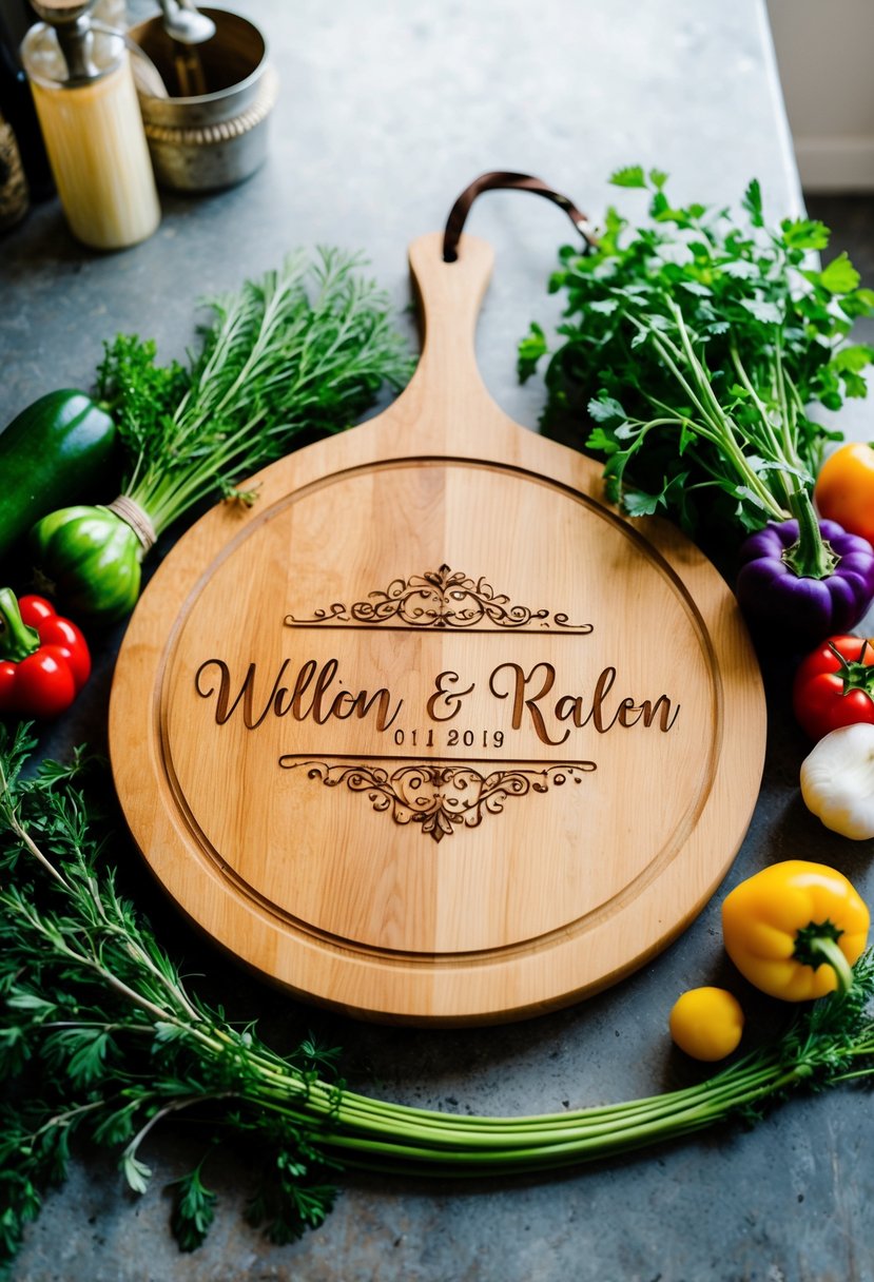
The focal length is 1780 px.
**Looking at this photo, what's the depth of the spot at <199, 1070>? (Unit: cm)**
78.5 cm

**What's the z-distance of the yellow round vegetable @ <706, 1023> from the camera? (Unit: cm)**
80.0 cm

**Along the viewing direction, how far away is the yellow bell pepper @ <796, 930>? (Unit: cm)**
79.7 cm

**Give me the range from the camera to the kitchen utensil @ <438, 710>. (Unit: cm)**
88.4 cm

